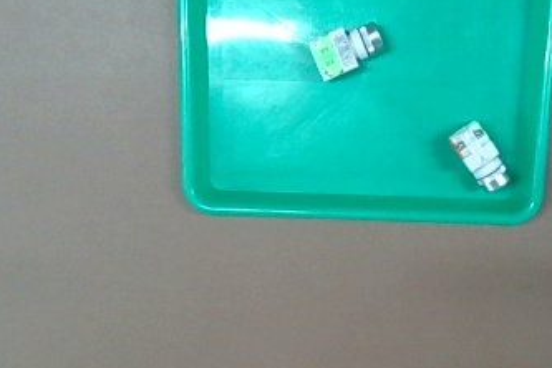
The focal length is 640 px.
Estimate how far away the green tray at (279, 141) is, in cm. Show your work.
True size ~ 33.5 cm
Edges: (180, 73), (550, 81)
Apparent size = sqrt((550 - 180)**2 + (81 - 73)**2) = 370 px
Depth = focal length * true size / apparent size = 640 * 33.5 / 370 = 57.9 cm
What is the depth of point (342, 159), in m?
0.62
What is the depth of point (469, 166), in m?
0.58
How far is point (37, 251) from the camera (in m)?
0.65
